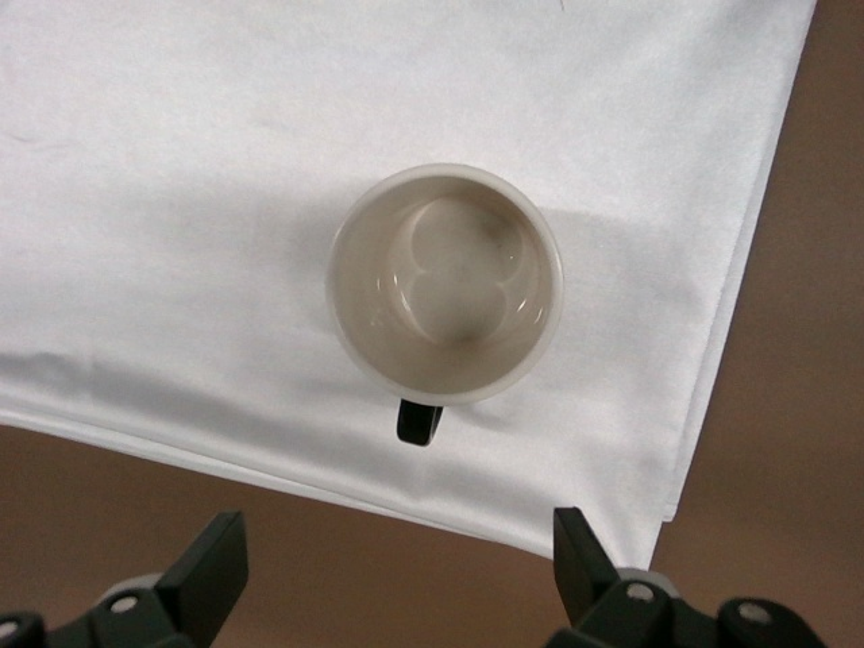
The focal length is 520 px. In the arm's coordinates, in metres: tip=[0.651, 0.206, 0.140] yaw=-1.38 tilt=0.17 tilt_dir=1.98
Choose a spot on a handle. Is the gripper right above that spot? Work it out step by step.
Handle: at (420, 421)
Spot straight below the gripper: (442, 422)
Offset right in the picture ≈ -0.009 m
Offset up in the picture ≈ 0.001 m
Picture right, in the arm's axes = (cos(yaw), sin(yaw)) = (cos(-1.38), sin(-1.38)) = (0.190, -0.982)
Picture up, in the arm's axes = (-sin(yaw), cos(yaw)) = (0.982, 0.190)
Move = offset right × picture right + offset up × picture up = -0.009 × (0.190, -0.982) + 0.001 × (0.982, 0.190) = (-0.001, 0.009) m
Target = tip + move = (0.651, 0.206) + (-0.001, 0.009) = (0.650, 0.215) m
Distance to move = √((-0.001)² + 0.009²) = 0.009 m
Lined up (within 0.02 m)? 0.009 < 0.02, so yes
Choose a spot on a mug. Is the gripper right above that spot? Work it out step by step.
Mug: at (446, 284)
Spot straight below the gripper: (442, 422)
Offset right in the picture ≈ -0.004 m
Offset up in the picture ≈ 0.062 m
Picture right, in the arm's axes = (cos(yaw), sin(yaw)) = (cos(-1.38), sin(-1.38)) = (0.190, -0.982)
Picture up, in the arm's axes = (-sin(yaw), cos(yaw)) = (0.982, 0.190)
Move = offset right × picture right + offset up × picture up = -0.004 × (0.190, -0.982) + 0.062 × (0.982, 0.190) = (0.060, 0.016) m
Target = tip + move = (0.651, 0.206) + (0.060, 0.016) = (0.711, 0.222) m
Distance to move = √(0.060² + 0.016²) = 0.062 m
Lined up (within 0.02 m)? 0.062 ≥ 0.02, so no
